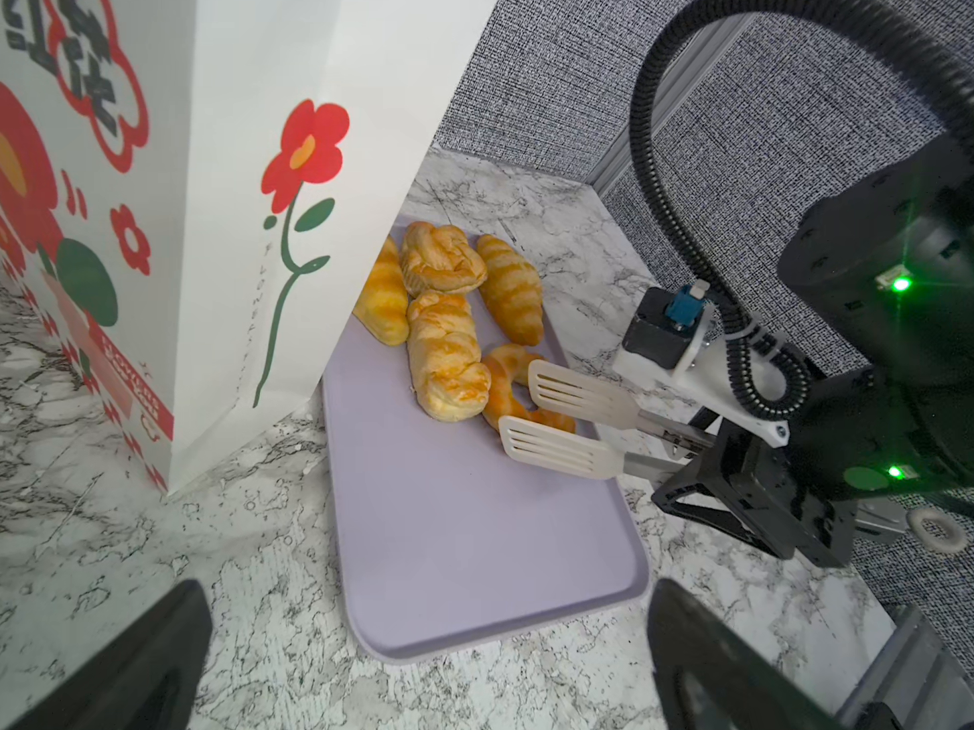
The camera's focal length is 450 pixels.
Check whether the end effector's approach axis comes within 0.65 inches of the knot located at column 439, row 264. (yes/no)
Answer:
No
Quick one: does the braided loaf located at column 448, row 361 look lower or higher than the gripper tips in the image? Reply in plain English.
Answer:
In the image, the braided loaf located at column 448, row 361 appears higher than the gripper tips.
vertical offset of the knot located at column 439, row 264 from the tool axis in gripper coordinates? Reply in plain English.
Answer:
The up/down offset of the knot located at column 439, row 264 from the tool axis, in the gripper's own frame, is 3.6 centimetres down.
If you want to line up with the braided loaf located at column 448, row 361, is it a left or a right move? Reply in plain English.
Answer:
With respect to the fingers, the braided loaf located at column 448, row 361 is located on the right.
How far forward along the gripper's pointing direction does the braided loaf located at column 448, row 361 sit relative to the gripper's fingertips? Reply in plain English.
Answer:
Along the tool axis, the braided loaf located at column 448, row 361 sits beyond the tool tip by 25.5 centimetres.
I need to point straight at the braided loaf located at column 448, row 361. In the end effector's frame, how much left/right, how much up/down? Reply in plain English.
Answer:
To center the braided loaf located at column 448, row 361 on the tool axis, the gripper moves 2.3 centimetres to the right and 8.1 centimetres down.
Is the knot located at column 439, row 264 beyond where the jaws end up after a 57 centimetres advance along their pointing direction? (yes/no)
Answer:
No
